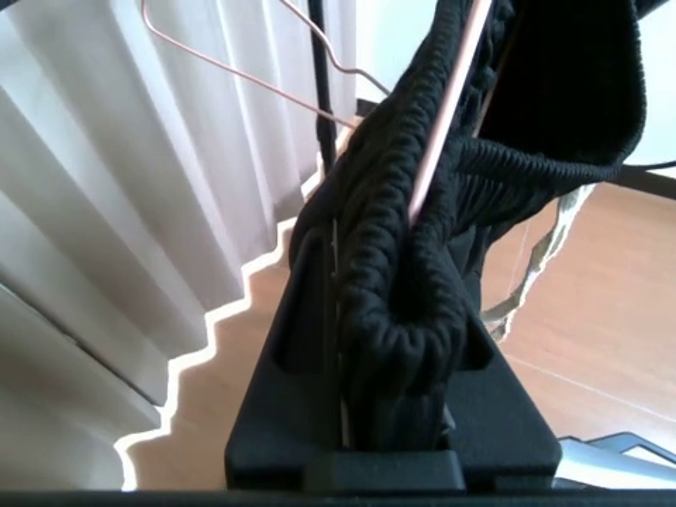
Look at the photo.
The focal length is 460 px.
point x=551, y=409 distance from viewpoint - 1.29 metres
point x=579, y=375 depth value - 1.35 metres
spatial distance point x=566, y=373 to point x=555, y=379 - 0.04 metres
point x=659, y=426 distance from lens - 1.24 metres
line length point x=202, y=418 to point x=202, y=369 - 0.15 metres
